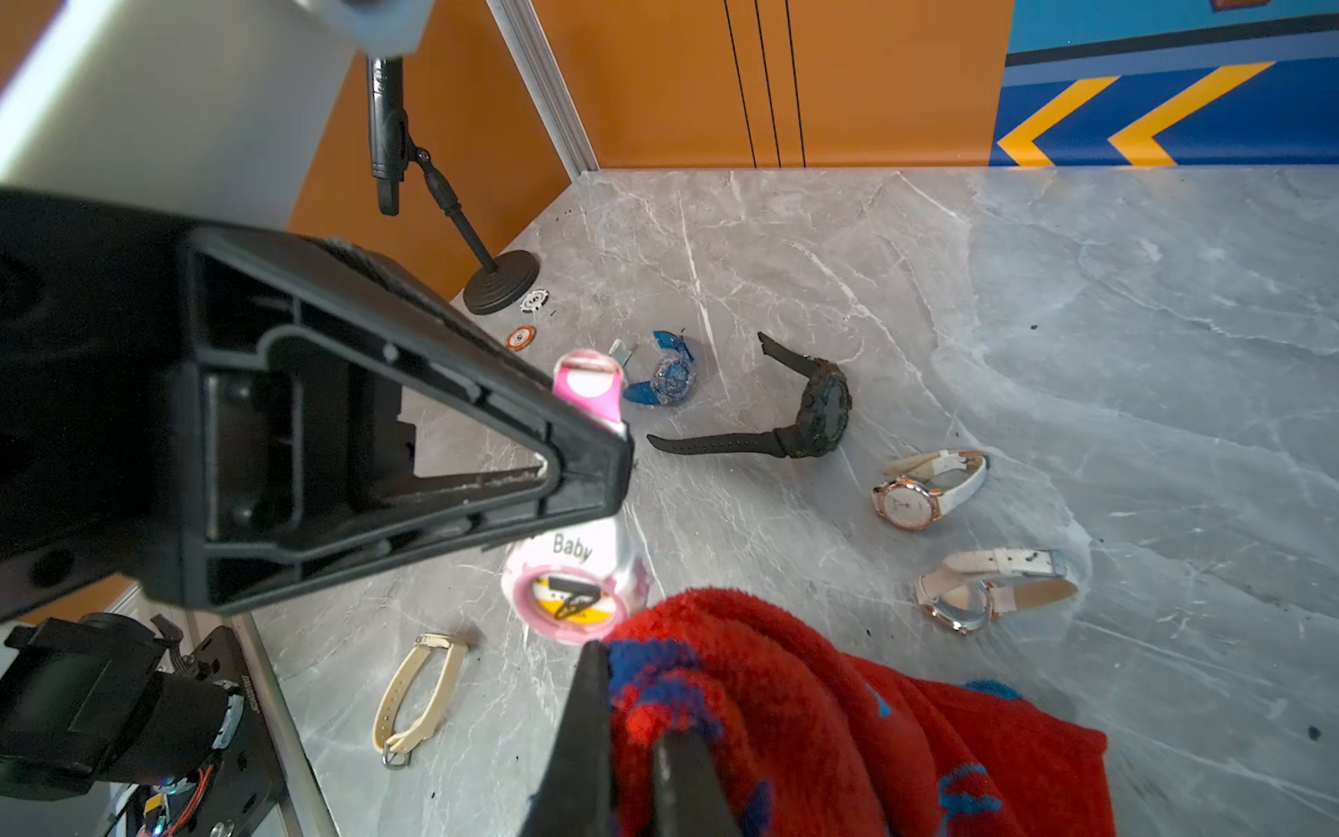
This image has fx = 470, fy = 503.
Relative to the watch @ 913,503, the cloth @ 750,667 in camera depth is closer.
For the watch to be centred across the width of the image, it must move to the left.
